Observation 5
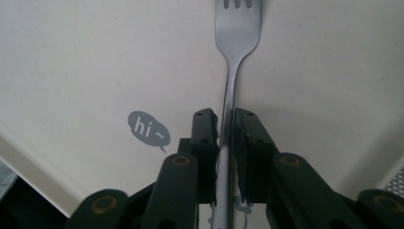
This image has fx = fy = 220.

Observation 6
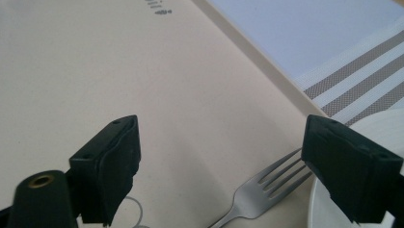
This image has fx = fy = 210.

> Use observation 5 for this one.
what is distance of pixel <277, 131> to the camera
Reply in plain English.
11.3 centimeters or so.
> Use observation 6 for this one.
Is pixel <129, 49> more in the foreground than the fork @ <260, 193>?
no
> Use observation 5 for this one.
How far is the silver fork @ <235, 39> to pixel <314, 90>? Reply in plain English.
They're about 4.8 centimeters apart.
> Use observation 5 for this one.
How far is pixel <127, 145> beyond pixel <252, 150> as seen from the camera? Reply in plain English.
Estimated 7.1 centimeters.
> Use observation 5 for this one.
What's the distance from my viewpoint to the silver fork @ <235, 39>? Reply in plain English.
About 11.3 centimeters from the camera.
